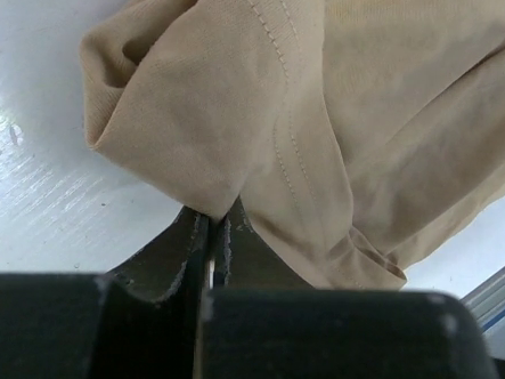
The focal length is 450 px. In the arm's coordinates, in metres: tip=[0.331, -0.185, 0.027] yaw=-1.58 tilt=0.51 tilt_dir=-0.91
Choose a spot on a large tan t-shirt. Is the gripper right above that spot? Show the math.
Large tan t-shirt: at (374, 55)
Spot straight below the gripper: (203, 172)
Error right in the image ≈ 0.065 m
Error up in the image ≈ 0.038 m
Image right, in the arm's axes = (cos(yaw), sin(yaw)) = (cos(-1.58), sin(-1.58)) = (-0.009, -1.000)
Image up, in the arm's axes = (-sin(yaw), cos(yaw)) = (1.000, -0.009)
Move = error right * image right + error up * image up = 0.065 * (-0.009, -1.000) + 0.038 * (1.000, -0.009) = (0.037, -0.065) m
Goal = tip + move = (0.331, -0.185) + (0.037, -0.065) = (0.368, -0.250) m
Distance to move = sqrt(0.037^2 + (-0.065)^2) = 0.075 m
Lined up (within 0.02 m)? 0.075 >= 0.02, so no
